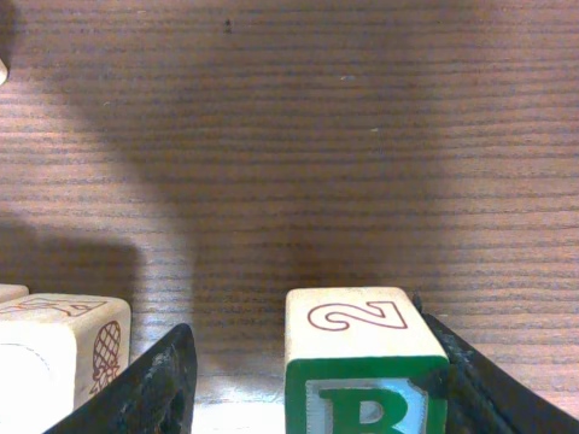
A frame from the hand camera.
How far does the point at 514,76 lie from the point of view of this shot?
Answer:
11.6 centimeters
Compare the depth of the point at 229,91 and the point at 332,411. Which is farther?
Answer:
The point at 229,91
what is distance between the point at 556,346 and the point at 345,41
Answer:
11.1 centimeters
